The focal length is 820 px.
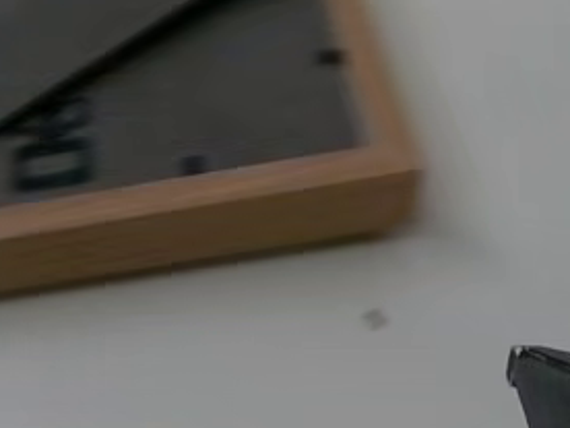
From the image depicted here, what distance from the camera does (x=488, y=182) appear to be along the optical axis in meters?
0.19

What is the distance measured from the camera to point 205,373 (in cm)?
16.7

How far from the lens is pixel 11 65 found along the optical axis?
19.6 centimetres

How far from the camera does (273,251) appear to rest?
0.18 meters

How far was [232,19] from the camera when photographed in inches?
8.07

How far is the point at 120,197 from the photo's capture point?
17.2 cm

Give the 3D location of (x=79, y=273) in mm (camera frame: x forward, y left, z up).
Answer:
(179, 46, -13)

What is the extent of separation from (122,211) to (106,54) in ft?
0.15

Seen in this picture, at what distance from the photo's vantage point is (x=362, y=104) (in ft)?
0.61

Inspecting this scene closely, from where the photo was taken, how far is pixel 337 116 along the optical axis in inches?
7.20

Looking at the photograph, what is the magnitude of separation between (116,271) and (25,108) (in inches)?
1.76

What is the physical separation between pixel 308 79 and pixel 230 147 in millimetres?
26

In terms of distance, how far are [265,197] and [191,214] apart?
0.052 feet

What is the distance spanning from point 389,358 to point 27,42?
0.384 feet

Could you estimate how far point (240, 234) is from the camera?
178mm

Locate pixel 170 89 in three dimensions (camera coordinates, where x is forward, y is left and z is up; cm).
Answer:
(19.1, 2.7, 2.8)

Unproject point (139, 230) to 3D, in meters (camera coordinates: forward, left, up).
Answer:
(0.172, 0.031, -0.004)

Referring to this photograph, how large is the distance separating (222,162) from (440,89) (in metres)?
0.06
